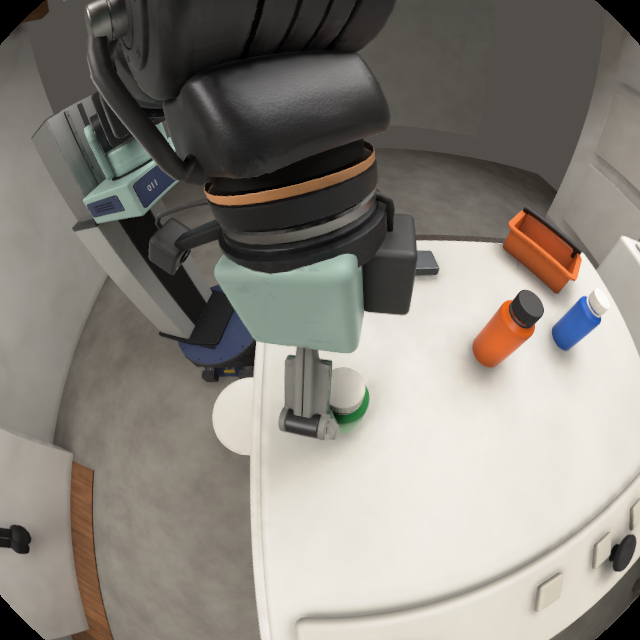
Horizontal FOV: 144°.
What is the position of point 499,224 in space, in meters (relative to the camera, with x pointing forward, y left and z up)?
(1.752, -1.590, 0.846)

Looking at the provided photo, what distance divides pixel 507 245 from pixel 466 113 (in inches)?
201.83

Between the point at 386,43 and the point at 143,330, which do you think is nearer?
the point at 143,330

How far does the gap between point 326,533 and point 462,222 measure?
2.200m

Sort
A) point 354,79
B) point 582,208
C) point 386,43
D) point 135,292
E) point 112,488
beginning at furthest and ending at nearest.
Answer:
1. point 386,43
2. point 582,208
3. point 112,488
4. point 135,292
5. point 354,79

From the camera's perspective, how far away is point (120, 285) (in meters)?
0.742

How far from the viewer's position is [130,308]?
1.492 metres

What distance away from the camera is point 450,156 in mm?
2608

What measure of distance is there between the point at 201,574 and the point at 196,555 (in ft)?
0.343

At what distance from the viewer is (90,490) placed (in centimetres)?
78.8

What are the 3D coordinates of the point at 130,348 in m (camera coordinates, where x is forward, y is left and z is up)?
(1.308, 1.213, -0.182)

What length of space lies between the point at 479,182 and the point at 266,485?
3222mm

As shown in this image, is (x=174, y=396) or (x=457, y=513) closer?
(x=457, y=513)

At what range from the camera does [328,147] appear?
5.5cm

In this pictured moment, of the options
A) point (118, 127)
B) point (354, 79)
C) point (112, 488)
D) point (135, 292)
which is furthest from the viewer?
point (112, 488)

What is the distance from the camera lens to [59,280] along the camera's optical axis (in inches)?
46.42

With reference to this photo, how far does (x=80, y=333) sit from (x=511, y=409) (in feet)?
8.037

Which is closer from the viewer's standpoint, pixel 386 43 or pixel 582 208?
pixel 582 208

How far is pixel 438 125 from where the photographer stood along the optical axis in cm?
333.5

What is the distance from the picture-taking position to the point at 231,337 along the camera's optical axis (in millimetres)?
1026

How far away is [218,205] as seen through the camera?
0.227 ft

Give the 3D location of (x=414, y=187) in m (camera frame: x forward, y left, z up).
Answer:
(2.068, -0.894, 1.253)
